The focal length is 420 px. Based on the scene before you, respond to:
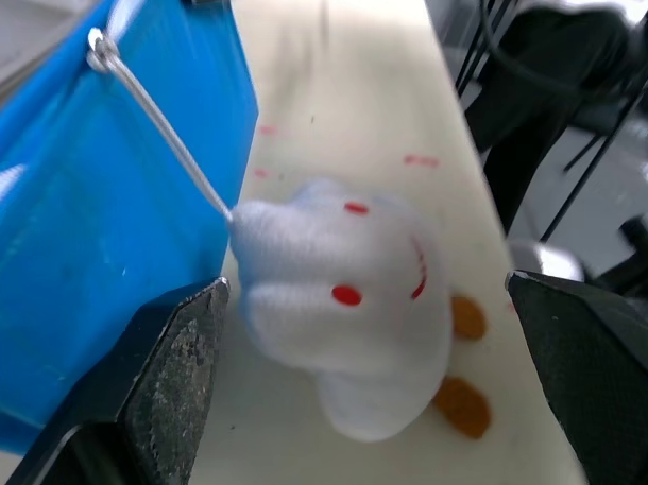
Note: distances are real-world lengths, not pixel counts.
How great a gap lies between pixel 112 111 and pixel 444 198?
6.52 inches

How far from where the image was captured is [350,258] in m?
0.107

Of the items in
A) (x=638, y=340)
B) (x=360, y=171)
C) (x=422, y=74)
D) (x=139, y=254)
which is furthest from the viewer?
(x=422, y=74)

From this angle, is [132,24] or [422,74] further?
[422,74]

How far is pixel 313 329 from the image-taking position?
0.097 meters

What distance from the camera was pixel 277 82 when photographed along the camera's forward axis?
26.6cm

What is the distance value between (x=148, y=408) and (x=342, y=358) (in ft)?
0.165

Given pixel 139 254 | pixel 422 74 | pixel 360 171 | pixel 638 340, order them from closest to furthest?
pixel 638 340, pixel 139 254, pixel 360 171, pixel 422 74

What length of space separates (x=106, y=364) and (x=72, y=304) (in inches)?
0.70

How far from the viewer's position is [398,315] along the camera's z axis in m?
0.102

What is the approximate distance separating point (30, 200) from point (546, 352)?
102mm

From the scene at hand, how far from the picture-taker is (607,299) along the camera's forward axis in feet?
0.238

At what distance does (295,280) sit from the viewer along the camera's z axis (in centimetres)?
10.1

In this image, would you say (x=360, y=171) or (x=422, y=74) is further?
(x=422, y=74)

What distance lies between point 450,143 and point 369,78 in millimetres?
80

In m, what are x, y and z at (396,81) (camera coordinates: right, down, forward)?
(0.051, -0.113, 0.290)

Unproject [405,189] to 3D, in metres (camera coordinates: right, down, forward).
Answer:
(0.042, -0.027, 0.216)

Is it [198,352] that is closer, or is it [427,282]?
[198,352]

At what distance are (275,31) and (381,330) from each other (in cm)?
28.2

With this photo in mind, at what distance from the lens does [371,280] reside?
0.104m

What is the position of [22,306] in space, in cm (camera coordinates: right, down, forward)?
(-4.7, 1.0, 6.5)

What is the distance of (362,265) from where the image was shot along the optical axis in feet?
0.350

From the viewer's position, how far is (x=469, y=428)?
0.440 feet
